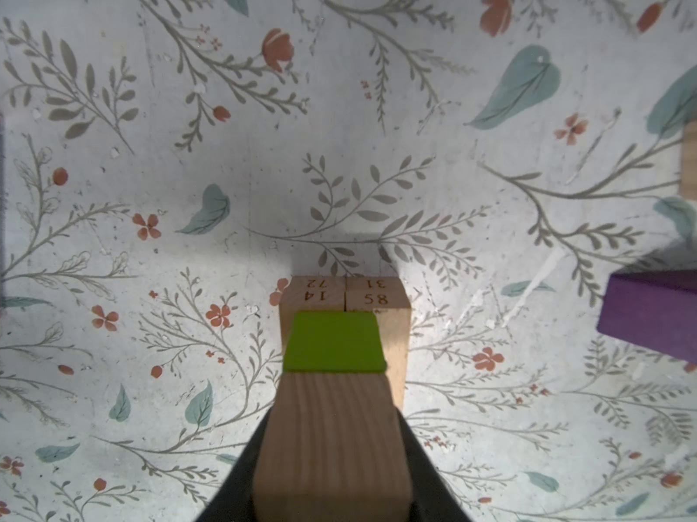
(1) Find the distance between the grooved pale wood block at (x=329, y=416) and the camera. Measure in centimetres. Number only.
Solution: 6.7
(2) Range to the lime-green block at (x=335, y=340), in centimetres? Number only.
Solution: 9.0
(3) Is the purple block at (x=678, y=316) nearer than 32 centimeters to the camera or not?
Solution: Yes
(4) Is distance camera to point (x=531, y=373) smaller than 26 centimeters?
Solution: Yes
(5) Estimate the real-world distance between point (x=473, y=506) and point (x=640, y=49). Measure in centimetres. Number only.
Solution: 23.2
(6) Point (x=473, y=506) — depth, in centimetres? Number only.
Solution: 19.2
(7) Tell me how far into the scene point (x=219, y=107) sits, measured from the camera. Measure in centimetres. Number only.
Solution: 11.1
(8) So how far away from us is point (x=640, y=49) in this picture, in centimetres? Number only.
Solution: 10.8
